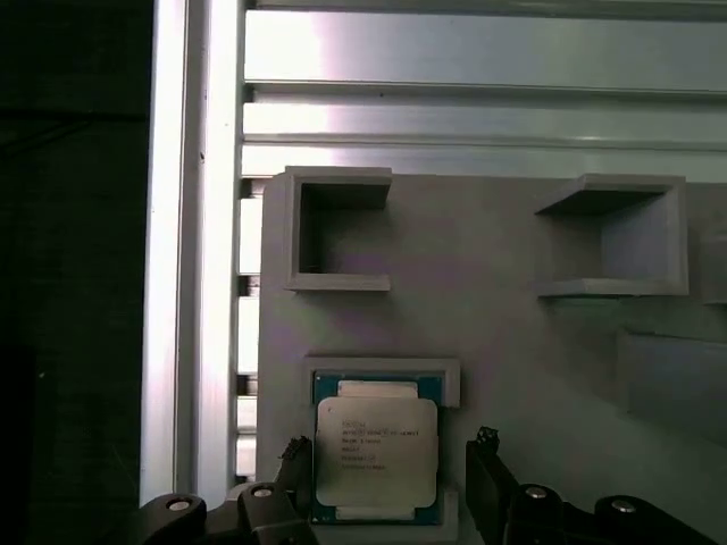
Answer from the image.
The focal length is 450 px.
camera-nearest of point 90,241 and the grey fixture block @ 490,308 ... grey fixture block @ 490,308
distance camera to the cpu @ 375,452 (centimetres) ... 15.8
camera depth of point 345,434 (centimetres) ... 15.9
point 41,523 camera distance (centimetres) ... 98.0
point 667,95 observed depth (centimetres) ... 19.1
